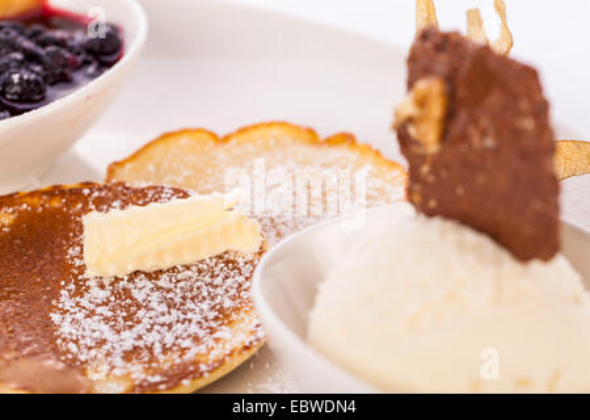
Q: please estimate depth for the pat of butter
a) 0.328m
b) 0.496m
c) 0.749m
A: a)
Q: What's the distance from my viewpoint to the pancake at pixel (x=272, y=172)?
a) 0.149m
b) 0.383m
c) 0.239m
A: b)
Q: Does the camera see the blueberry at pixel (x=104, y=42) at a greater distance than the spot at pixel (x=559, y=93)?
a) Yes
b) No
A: b)
